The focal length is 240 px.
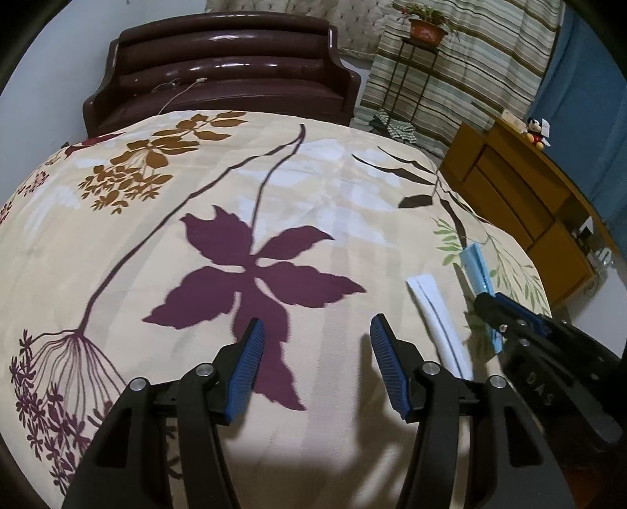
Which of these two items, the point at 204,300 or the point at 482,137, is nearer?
the point at 204,300

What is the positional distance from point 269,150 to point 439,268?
0.214 m

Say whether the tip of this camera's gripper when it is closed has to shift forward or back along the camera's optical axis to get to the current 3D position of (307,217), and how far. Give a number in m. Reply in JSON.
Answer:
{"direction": "forward", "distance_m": 0.046}

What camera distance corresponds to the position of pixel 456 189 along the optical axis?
146.6 centimetres

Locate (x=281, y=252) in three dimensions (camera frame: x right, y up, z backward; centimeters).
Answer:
(-2.3, 0.7, -15.4)

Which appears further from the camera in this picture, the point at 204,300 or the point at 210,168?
the point at 210,168

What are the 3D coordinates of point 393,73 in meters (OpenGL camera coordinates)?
(0.621, 1.554, -1.436)

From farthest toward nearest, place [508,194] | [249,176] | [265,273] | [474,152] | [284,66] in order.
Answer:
[284,66] > [474,152] > [508,194] > [249,176] > [265,273]

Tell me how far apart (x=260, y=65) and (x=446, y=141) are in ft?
5.468

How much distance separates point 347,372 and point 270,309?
0.177 feet

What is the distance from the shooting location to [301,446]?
3.54 inches

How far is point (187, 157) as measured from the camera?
20.5 cm

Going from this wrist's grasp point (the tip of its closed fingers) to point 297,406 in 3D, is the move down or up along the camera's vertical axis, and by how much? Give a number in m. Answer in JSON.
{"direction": "down", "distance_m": 0.035}

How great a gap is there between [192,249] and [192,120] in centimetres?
30.3

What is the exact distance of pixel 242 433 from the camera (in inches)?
3.47

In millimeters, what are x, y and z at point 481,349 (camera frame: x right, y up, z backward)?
(120, -63, -138)

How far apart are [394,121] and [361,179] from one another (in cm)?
179.6

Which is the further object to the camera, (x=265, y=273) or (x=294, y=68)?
(x=294, y=68)

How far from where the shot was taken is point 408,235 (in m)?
0.191

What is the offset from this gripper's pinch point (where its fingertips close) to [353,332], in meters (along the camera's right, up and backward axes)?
(0.021, -0.004, 0.000)

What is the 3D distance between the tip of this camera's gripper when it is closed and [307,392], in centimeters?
3.8

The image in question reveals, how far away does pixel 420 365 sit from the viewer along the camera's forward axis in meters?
0.075

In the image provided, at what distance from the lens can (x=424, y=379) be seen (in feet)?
0.227

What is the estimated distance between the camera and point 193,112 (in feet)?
1.072

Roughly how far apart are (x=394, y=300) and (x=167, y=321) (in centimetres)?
13.9

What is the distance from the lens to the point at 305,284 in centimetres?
14.3

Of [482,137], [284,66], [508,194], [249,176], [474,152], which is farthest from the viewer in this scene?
[284,66]
